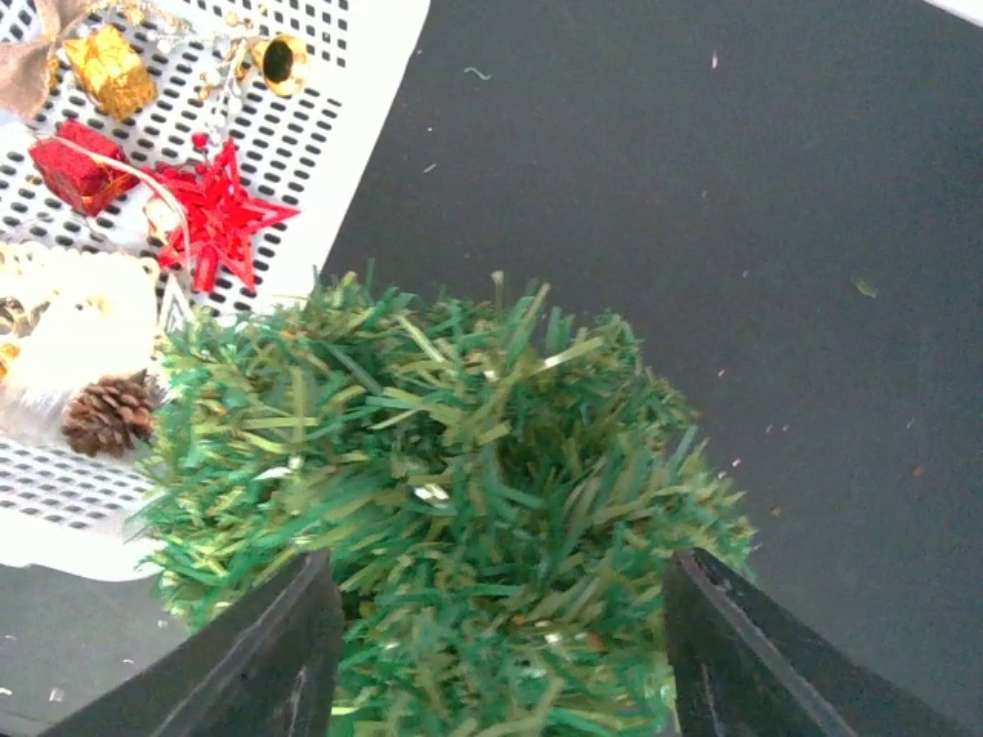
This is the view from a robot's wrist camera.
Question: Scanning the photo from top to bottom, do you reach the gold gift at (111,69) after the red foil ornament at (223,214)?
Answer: No.

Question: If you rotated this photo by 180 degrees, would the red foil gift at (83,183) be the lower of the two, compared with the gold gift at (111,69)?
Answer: No.

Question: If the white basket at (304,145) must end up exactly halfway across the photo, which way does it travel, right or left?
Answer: Right.

